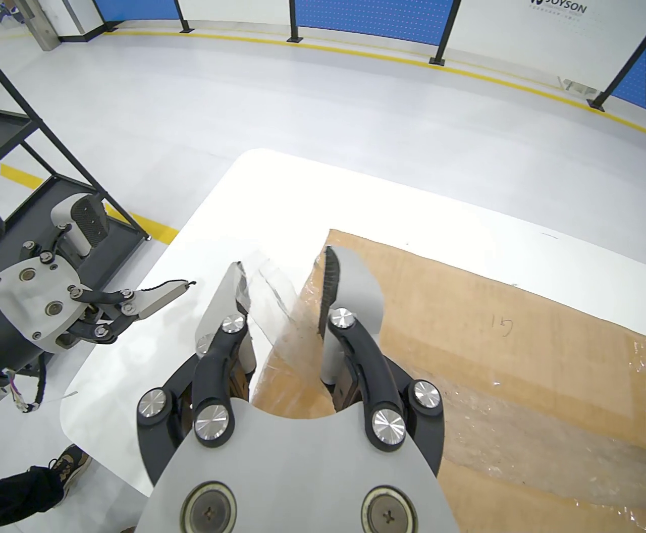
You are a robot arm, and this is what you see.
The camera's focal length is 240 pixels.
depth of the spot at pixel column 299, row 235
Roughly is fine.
43 cm or so.
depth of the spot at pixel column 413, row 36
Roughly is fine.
200 cm or so.
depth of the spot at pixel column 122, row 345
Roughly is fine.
35 cm or so.
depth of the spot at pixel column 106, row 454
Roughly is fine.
29 cm or so.
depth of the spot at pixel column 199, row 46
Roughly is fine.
237 cm or so.
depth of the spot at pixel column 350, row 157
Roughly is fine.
154 cm or so.
